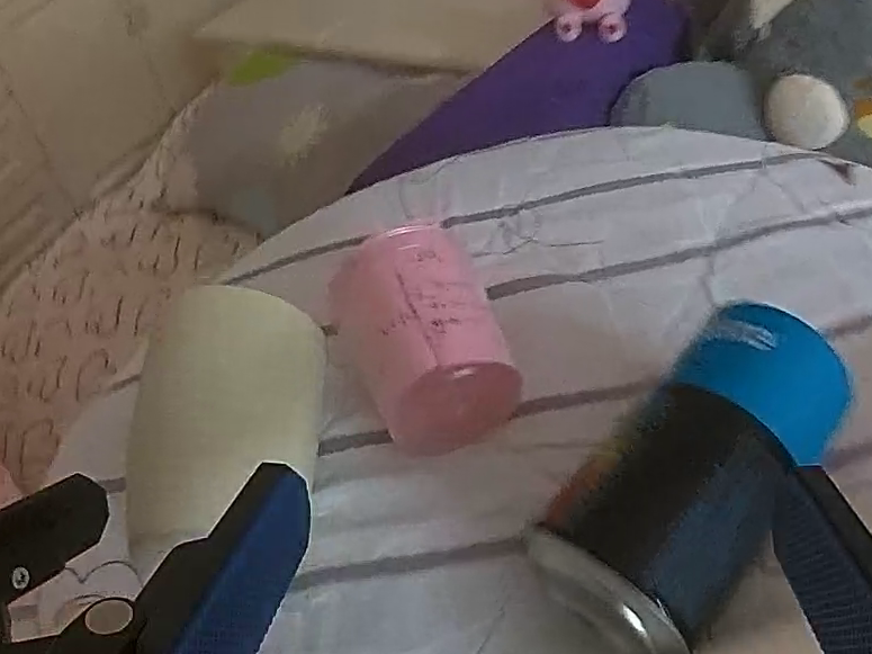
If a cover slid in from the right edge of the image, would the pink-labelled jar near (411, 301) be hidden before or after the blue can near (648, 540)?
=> after
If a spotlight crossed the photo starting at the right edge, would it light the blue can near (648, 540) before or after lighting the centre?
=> before
